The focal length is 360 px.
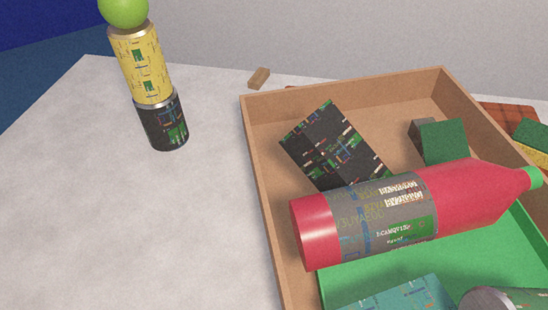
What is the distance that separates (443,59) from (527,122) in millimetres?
457

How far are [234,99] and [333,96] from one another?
212 mm

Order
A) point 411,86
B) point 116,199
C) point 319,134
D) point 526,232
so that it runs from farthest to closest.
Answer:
point 411,86 → point 116,199 → point 526,232 → point 319,134

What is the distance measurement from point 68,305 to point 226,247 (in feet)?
0.72

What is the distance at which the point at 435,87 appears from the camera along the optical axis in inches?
28.39

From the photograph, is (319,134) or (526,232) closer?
(319,134)

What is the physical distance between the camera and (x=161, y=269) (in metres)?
0.51

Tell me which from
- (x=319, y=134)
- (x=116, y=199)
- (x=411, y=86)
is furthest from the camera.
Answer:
(x=411, y=86)

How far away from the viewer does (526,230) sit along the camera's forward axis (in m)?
0.51

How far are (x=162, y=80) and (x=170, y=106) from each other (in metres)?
0.05

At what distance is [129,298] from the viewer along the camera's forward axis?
48.5 centimetres

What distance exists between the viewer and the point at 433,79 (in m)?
0.71

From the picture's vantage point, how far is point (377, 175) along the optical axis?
1.600ft

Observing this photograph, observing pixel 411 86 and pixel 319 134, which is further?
pixel 411 86

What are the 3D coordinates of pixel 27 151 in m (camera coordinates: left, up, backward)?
(0.461, 0.007, -0.684)

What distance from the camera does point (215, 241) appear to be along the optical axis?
21.22 inches

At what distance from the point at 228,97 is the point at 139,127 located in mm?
191

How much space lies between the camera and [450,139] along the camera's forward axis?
551mm

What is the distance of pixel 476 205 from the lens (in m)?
0.40

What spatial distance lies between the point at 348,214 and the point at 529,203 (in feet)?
1.07

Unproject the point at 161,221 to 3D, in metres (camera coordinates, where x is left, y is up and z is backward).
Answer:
(0.175, -0.104, -0.566)

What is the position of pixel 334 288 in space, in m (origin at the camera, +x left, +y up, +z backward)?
(-0.081, -0.177, -0.477)
